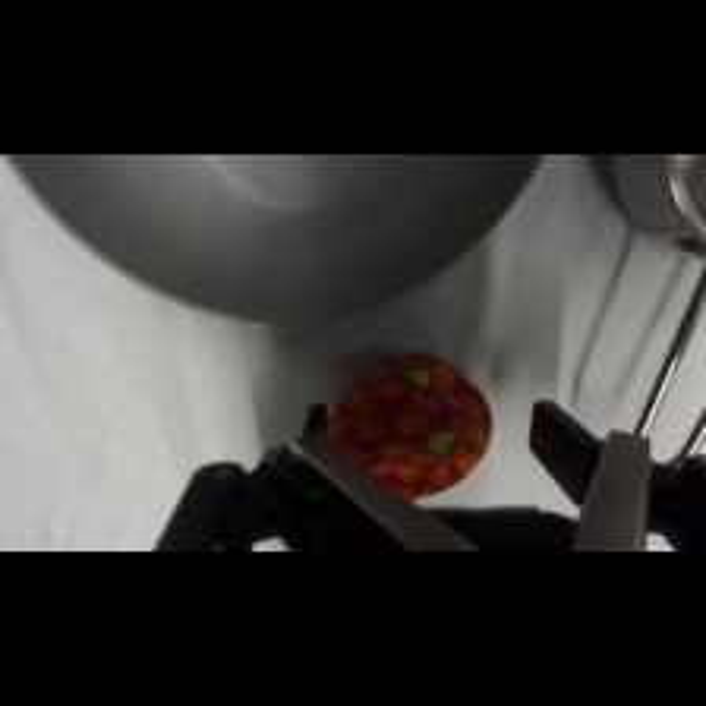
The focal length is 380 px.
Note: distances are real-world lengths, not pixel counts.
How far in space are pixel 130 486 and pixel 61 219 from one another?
0.152m

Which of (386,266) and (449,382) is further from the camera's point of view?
(449,382)

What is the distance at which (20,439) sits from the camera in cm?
20.0

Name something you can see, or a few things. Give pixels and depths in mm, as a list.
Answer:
- small round red-orange ball (411, 427): 153 mm
- dull grey rounded bowl (285, 228): 165 mm

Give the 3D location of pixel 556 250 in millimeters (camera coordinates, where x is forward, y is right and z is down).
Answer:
(180, 95, -51)

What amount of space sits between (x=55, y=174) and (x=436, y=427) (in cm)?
15.6

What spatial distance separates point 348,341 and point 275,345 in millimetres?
36

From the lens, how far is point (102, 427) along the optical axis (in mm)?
199

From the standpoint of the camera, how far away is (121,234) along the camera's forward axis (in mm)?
126

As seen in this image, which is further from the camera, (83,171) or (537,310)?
(537,310)

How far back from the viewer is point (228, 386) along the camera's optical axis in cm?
19.5

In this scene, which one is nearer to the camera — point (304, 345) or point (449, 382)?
point (449, 382)

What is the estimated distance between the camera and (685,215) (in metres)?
0.131

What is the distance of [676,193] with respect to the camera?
0.426 feet

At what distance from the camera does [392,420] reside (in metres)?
0.154

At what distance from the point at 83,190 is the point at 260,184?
0.217ft

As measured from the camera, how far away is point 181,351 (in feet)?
0.621

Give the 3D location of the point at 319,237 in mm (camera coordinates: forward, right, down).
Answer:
(163, -15, -51)
